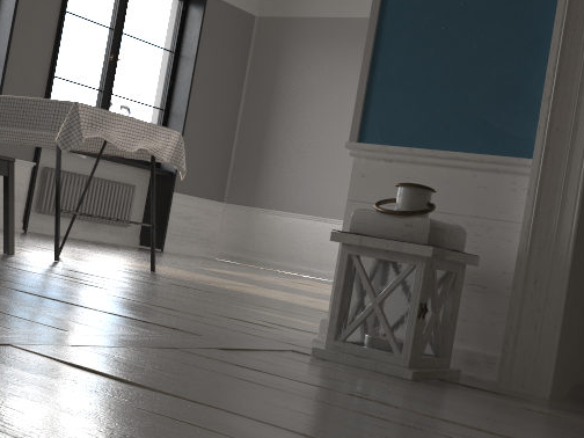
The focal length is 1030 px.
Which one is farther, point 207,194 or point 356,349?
point 207,194

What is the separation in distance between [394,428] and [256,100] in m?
9.22

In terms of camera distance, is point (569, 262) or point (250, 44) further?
point (250, 44)

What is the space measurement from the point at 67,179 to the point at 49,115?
14.1 feet

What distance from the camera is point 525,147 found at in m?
2.72

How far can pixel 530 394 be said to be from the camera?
2.61 m

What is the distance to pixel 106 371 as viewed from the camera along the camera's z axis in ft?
5.79

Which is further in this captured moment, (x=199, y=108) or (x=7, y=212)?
(x=199, y=108)

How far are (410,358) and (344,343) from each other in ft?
0.60

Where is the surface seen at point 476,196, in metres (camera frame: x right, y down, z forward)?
(0.50, -0.06, 2.78)

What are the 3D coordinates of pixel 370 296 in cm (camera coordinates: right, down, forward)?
(19, 19, 256)

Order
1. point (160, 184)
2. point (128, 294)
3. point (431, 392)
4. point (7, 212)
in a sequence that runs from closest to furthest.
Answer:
point (431, 392) < point (128, 294) < point (7, 212) < point (160, 184)

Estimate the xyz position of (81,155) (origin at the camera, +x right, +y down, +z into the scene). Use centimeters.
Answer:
(-191, -57, 926)

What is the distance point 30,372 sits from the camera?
164 cm

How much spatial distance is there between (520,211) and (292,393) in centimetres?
106

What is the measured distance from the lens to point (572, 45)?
104 inches

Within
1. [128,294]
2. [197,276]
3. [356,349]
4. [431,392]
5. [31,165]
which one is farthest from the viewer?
[31,165]

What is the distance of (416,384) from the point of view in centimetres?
240

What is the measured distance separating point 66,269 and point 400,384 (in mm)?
2476

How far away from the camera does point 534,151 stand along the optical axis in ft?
8.70

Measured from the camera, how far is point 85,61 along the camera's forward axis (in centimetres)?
5038

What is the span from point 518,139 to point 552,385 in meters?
0.64

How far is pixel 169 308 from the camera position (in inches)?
131
